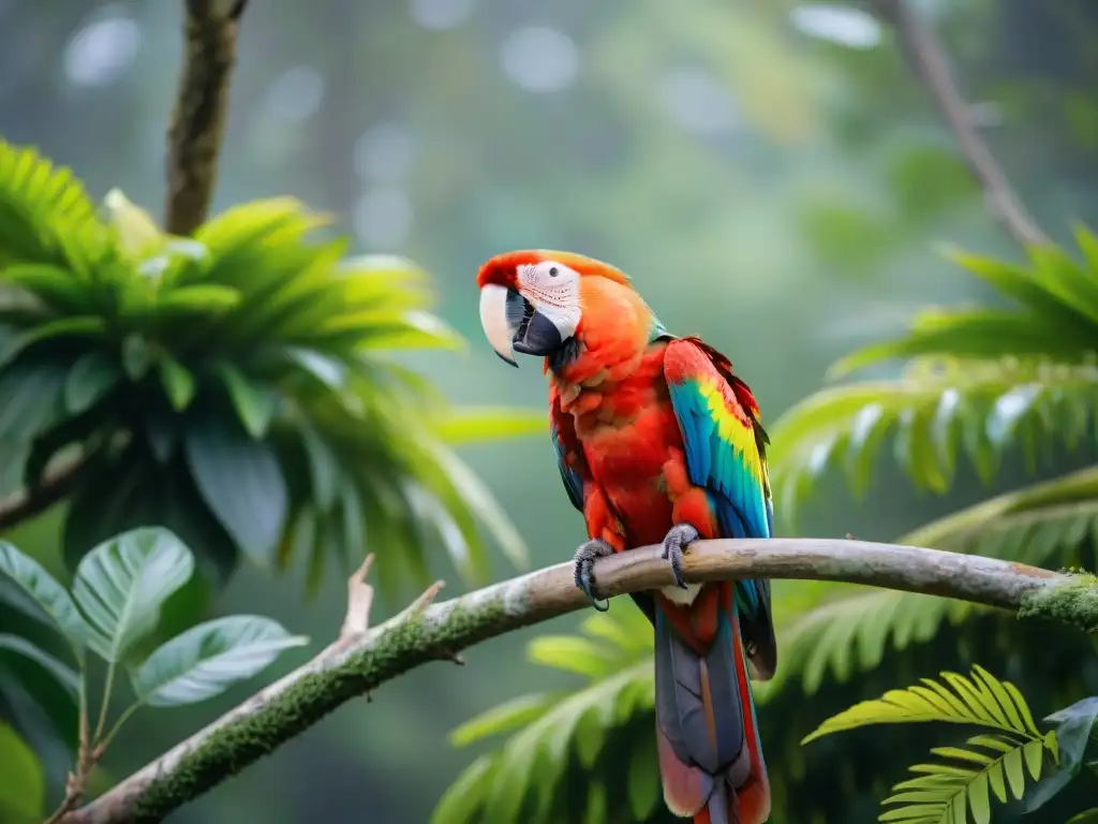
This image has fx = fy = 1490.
The estimated length of the light green leaf near (211,659) is 0.6 ft.
The distance of the fern frond near (943,707) from the light green leaf near (211,659) is about 2.5 ft.
Between the light green leaf near (211,659) and the fern frond near (943,707), the one more in the foreground is the fern frond.
